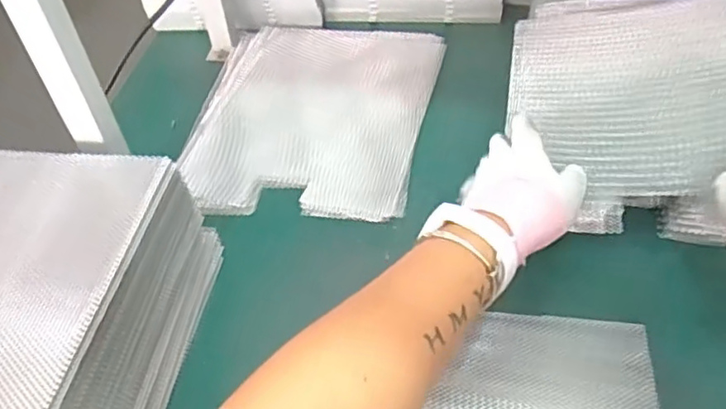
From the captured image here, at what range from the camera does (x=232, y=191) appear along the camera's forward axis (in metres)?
0.68

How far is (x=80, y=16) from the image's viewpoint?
5.678 ft

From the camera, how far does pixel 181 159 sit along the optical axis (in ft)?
2.36

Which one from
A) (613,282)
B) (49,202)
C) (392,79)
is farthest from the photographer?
(392,79)

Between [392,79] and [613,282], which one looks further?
[392,79]

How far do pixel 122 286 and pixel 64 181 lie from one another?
0.12 m

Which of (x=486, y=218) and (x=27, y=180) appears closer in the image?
(x=486, y=218)

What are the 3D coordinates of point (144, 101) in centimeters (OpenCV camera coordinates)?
(-28.5, -13.4, 81.6)

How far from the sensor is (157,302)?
53.0cm

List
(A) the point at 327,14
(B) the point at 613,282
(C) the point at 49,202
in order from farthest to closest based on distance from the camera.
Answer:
(A) the point at 327,14, (B) the point at 613,282, (C) the point at 49,202

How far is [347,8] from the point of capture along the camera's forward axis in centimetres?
89.1

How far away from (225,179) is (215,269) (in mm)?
111

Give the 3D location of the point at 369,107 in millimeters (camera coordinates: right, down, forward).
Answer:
(7, -117, 755)

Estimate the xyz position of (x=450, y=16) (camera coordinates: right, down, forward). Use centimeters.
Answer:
(12.4, -26.6, 88.9)

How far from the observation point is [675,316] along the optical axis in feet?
1.85

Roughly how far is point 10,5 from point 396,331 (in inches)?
15.54

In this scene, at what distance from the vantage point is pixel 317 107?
759mm

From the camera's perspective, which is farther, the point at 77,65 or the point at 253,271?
the point at 253,271

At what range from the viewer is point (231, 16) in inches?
35.02

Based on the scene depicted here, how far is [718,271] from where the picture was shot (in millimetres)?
574

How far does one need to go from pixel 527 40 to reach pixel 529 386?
1.233 ft

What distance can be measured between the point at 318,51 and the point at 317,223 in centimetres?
27.7

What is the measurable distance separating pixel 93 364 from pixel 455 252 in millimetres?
262
